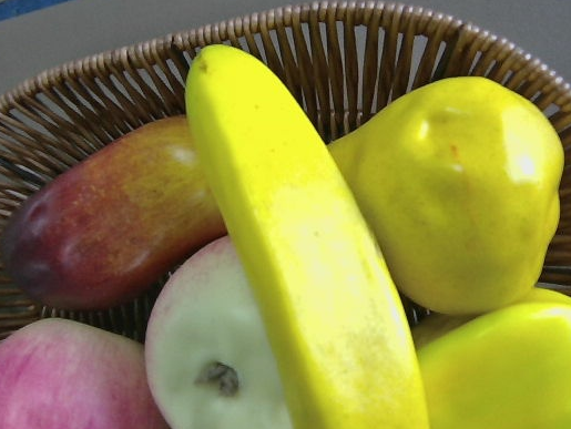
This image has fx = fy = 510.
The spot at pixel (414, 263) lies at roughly 15.0 centimeters from the camera.
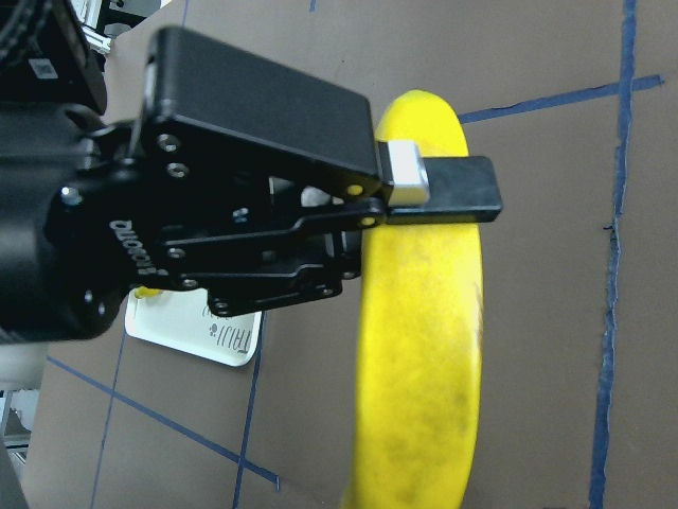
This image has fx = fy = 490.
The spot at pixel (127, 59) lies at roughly 114.6 centimeters from the camera.
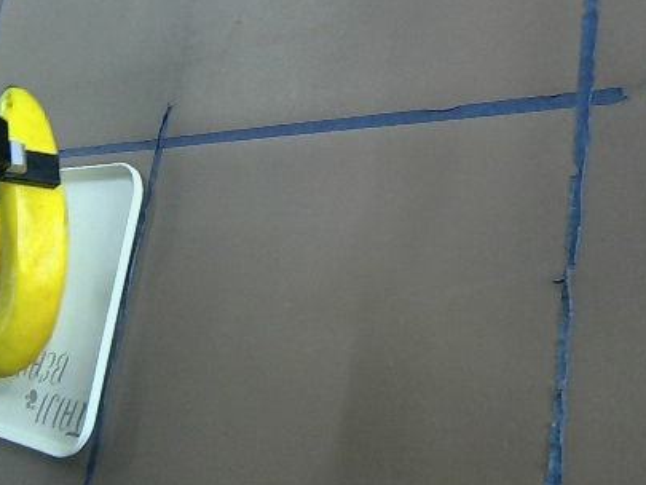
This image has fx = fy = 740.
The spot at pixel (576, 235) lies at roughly 42.6 centimeters from the camera.
